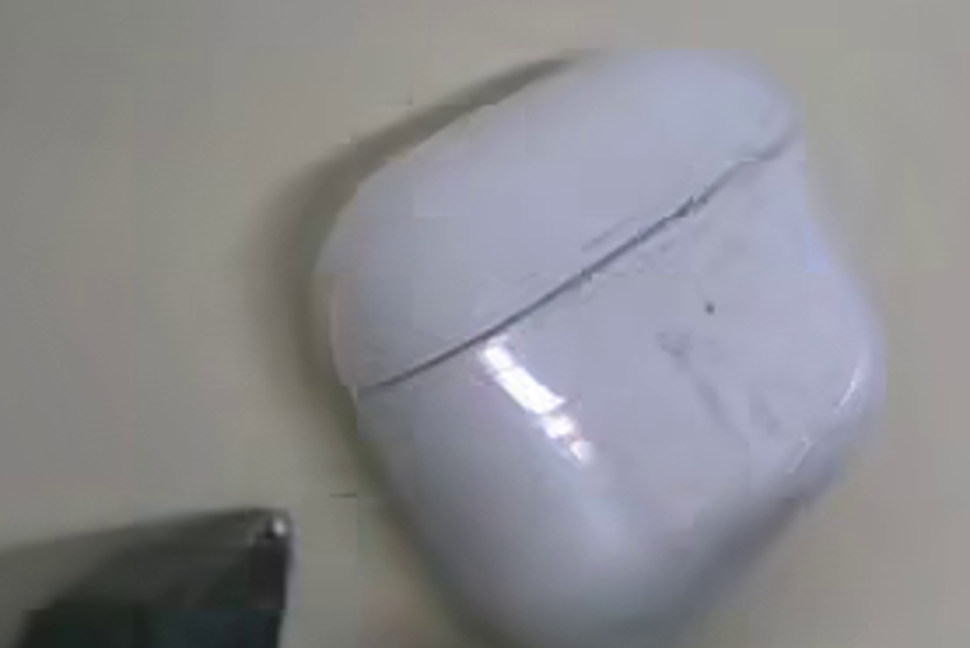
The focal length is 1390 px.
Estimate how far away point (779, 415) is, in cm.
11.9
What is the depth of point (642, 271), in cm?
11.2
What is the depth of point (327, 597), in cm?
11.1
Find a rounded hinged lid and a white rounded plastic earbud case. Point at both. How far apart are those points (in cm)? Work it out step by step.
Rounded hinged lid: pixel (569, 169), depth ≈ 11.1 cm
White rounded plastic earbud case: pixel (607, 355), depth ≈ 10.9 cm
Offset in the image plane ≈ 1.5 cm
Depth offset = 11.1 - 10.9 = 0.2 cm
Distance = √(offset in the image plane² + depth offset²) = √(1.5² + 0.2²) = 1.5 cm
